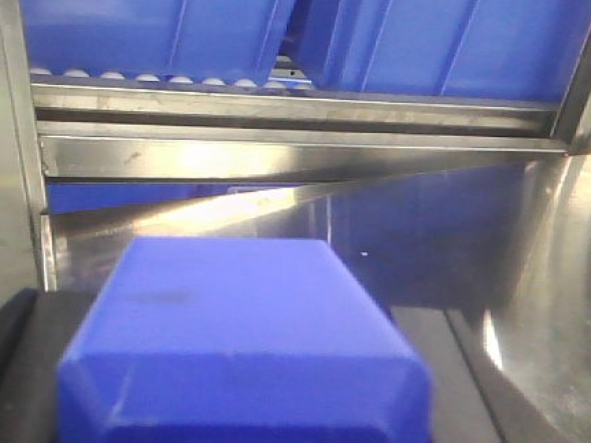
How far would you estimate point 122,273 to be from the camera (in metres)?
0.106

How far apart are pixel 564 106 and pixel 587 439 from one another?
429 mm

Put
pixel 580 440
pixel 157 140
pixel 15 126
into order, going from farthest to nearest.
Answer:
pixel 157 140 → pixel 15 126 → pixel 580 440

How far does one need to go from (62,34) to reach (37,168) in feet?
0.468

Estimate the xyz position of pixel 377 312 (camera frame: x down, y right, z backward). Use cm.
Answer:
(1.2, 1.1, -9.4)

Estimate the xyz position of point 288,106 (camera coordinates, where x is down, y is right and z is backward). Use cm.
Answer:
(-11.2, -0.7, -66.0)

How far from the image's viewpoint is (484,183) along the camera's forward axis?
698 mm

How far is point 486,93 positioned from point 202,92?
0.338m

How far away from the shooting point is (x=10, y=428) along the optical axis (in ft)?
0.262

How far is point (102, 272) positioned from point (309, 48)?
36.5cm

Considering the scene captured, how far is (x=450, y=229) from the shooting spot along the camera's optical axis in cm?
62.4

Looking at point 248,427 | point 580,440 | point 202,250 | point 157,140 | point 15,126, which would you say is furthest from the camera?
point 157,140

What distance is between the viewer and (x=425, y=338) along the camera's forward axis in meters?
0.106

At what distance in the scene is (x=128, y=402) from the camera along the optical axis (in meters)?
0.070

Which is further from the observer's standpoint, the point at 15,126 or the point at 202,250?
the point at 15,126

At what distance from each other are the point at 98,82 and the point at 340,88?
9.99 inches

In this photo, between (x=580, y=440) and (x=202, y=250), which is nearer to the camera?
(x=202, y=250)

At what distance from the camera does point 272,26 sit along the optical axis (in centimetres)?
69.8

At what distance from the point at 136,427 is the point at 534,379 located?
0.460m

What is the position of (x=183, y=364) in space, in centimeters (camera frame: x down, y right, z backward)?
(1.6, -1.3, -7.5)

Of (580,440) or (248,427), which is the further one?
(580,440)

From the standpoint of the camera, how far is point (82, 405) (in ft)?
0.232

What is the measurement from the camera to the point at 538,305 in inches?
21.67
